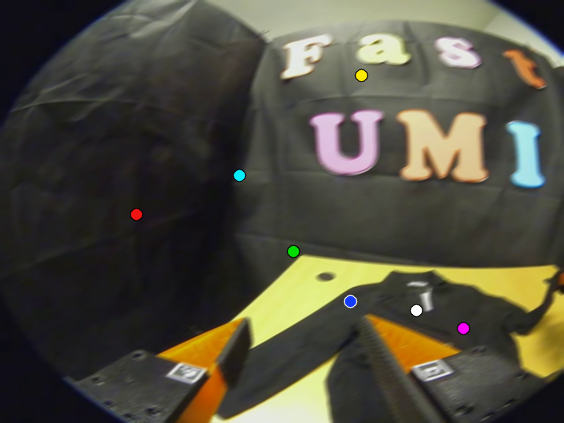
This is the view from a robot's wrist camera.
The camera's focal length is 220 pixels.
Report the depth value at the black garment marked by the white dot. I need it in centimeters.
36.3 centimetres
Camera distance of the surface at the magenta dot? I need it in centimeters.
25.5 centimetres
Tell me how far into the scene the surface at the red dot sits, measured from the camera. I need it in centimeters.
49.6 centimetres
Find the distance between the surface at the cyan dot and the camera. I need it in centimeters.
98.1 centimetres
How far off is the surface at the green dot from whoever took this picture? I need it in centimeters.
96.7 centimetres
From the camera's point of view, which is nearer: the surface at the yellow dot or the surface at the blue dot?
the surface at the blue dot
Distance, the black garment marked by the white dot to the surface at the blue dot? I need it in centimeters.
15.8 centimetres
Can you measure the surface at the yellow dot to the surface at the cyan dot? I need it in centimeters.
74.7 centimetres
